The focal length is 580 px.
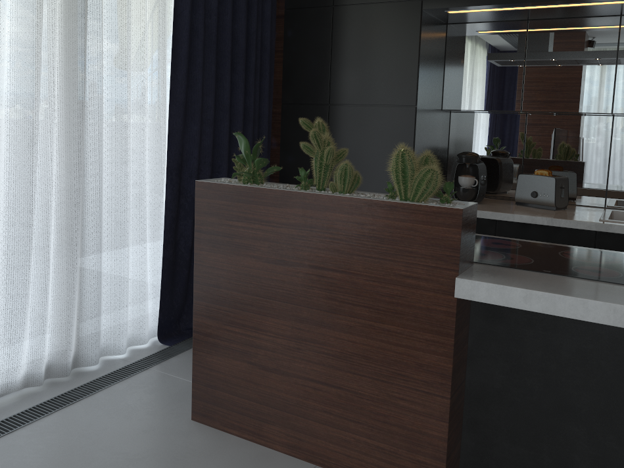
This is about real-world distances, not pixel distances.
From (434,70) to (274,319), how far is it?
2.10m

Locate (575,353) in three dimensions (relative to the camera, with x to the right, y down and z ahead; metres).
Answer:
(0.80, 0.36, 1.79)

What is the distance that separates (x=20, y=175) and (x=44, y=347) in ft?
2.49

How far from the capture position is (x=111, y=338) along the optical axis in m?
2.95

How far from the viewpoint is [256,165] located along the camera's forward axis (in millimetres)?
2138

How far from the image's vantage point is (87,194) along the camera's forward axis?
2699mm

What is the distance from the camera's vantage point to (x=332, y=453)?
2.08 metres

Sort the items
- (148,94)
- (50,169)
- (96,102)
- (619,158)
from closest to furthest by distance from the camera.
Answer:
(50,169) → (96,102) → (148,94) → (619,158)

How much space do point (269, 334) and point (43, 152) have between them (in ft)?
4.12

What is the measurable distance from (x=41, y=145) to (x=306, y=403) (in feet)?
5.02

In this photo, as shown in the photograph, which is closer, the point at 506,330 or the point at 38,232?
the point at 506,330

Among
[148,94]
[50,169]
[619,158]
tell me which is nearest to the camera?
[50,169]

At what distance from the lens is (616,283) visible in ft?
5.66

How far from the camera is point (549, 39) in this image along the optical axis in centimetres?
332

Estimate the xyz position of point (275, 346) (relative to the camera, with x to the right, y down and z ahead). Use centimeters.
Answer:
(-13, 40, 214)

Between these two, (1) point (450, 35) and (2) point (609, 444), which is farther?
(1) point (450, 35)

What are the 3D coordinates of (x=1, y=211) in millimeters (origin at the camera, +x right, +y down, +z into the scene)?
(-1250, -90, 2362)

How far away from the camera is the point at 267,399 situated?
219cm

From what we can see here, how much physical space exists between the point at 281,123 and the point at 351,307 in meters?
2.08

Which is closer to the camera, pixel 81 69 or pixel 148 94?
pixel 81 69

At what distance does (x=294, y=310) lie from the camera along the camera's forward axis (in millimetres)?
2074

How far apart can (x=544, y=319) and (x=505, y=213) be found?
1381 mm

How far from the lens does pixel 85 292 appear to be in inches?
109
